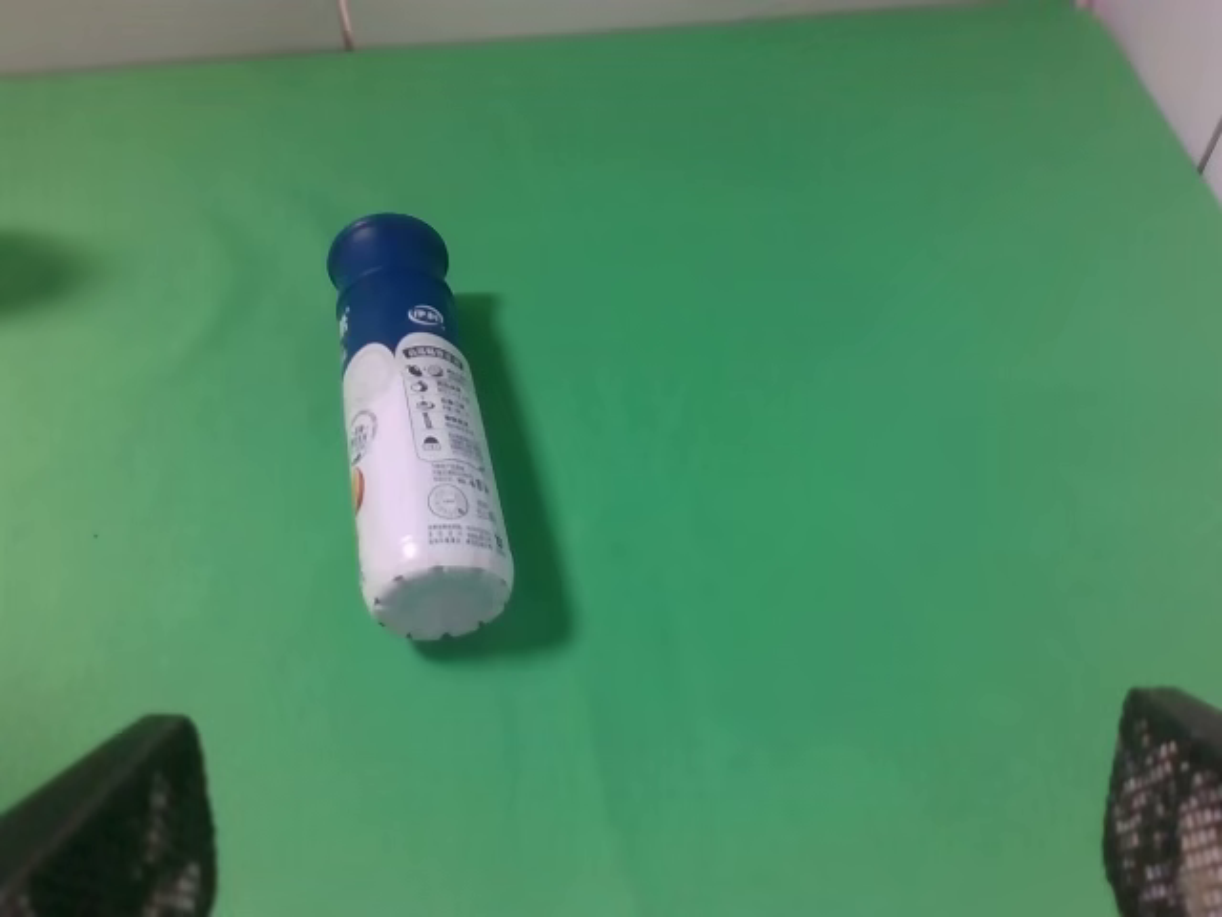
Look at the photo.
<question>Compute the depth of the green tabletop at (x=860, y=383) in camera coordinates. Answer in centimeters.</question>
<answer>48.3 cm</answer>
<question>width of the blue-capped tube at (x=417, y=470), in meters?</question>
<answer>0.048 m</answer>
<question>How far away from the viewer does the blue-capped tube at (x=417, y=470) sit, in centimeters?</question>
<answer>38.4 cm</answer>
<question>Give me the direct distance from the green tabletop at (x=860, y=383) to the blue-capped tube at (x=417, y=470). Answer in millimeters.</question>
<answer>200 mm</answer>
